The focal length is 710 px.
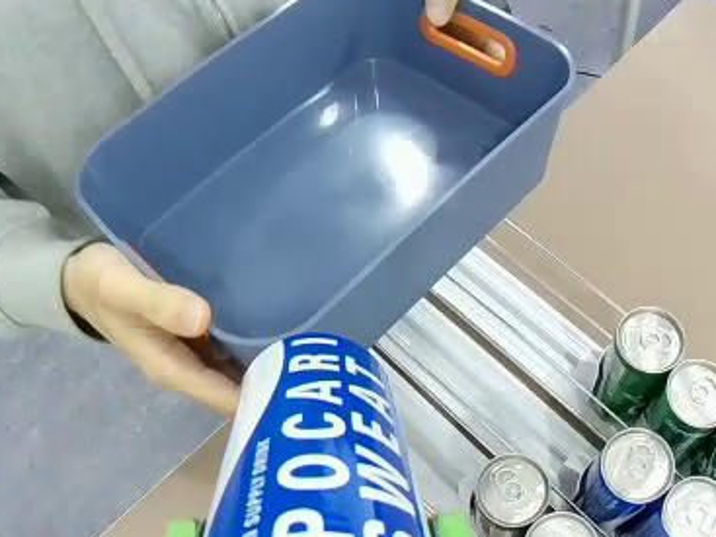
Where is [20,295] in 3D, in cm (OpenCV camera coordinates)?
(-20.5, 1.4, 39.4)

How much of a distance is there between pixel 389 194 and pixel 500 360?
217mm

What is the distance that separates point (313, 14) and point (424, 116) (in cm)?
11.4

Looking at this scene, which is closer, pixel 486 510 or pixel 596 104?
pixel 486 510

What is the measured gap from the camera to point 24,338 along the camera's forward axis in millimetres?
1768

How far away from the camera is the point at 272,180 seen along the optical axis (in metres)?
0.513

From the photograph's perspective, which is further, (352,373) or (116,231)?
(116,231)

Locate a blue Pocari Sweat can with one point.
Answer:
(315, 534)

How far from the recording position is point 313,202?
1.638ft

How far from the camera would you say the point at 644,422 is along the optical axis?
0.523m

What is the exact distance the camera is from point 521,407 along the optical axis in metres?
0.600

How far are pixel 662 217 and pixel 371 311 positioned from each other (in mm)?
427

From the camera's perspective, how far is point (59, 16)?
0.424 m

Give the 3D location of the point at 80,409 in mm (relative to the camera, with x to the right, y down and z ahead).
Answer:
(-695, 346, 1643)

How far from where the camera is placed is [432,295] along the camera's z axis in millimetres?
672

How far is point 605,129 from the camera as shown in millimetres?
747

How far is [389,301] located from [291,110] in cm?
20.9

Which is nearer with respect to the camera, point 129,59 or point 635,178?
point 129,59
